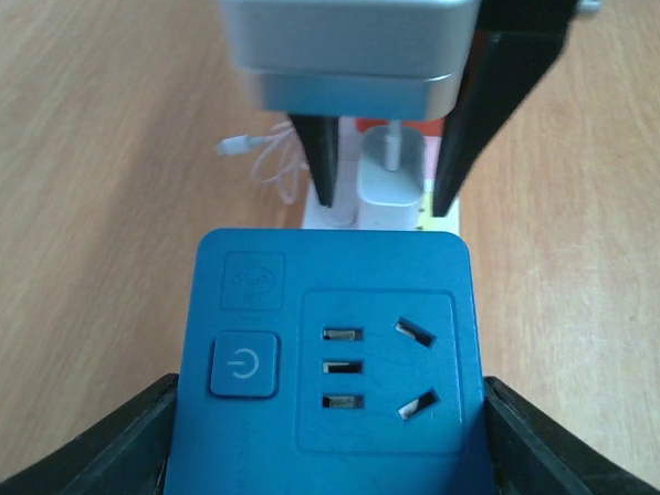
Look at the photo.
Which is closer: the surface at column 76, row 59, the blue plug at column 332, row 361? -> the blue plug at column 332, row 361
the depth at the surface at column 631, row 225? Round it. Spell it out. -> twenty-four centimetres
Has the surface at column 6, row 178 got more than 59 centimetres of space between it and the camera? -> no
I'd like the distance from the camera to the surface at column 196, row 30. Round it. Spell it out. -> thirty-four centimetres
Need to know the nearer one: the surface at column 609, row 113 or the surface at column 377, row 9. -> the surface at column 377, row 9
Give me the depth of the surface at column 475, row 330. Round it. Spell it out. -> nine centimetres
